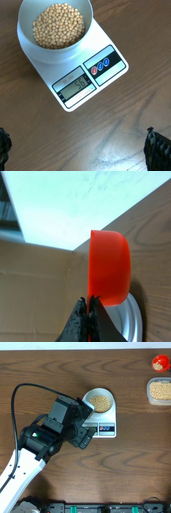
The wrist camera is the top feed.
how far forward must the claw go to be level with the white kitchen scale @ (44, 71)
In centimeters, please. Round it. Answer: The white kitchen scale @ (44, 71): 20 centimeters.
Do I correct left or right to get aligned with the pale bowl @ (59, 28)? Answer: Hmm, left.
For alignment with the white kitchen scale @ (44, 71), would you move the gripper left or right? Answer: left
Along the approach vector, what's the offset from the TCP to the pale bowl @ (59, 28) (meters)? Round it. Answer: Around 0.22 meters to go.
